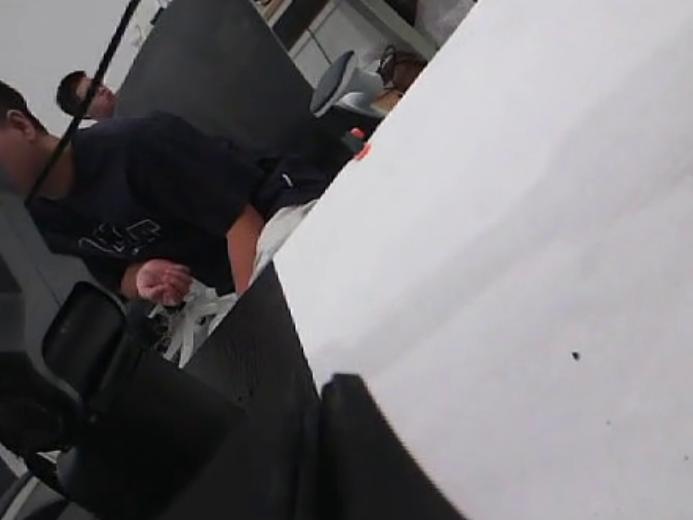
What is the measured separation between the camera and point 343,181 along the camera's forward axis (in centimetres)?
66.6

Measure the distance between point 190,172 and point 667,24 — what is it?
1.061 meters

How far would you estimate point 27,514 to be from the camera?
39.67 inches

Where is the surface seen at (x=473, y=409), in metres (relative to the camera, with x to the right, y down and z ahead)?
(0.053, 0.062, 0.327)

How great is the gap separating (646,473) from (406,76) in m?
2.222

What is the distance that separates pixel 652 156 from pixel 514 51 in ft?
0.727

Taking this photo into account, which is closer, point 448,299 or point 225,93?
point 448,299

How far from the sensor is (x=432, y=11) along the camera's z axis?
7.905ft

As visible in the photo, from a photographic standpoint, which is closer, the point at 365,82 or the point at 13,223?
the point at 13,223

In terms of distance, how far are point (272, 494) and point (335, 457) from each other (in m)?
0.012

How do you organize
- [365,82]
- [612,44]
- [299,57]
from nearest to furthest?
1. [612,44]
2. [365,82]
3. [299,57]

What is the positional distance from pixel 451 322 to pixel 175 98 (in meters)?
1.314

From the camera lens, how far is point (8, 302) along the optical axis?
0.376 m

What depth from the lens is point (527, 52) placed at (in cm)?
50.9

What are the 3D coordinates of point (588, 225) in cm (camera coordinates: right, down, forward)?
(10.4, -1.5, 34.0)

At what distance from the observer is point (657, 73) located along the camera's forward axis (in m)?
0.366

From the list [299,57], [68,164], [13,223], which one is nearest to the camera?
[13,223]

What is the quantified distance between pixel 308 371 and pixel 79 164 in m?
0.975

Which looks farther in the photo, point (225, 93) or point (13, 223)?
point (225, 93)

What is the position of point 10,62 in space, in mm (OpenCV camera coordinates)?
(-1461, -860, 3269)

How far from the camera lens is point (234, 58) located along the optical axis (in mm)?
1526

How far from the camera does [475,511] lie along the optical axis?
291 millimetres

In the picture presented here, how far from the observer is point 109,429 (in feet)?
1.355
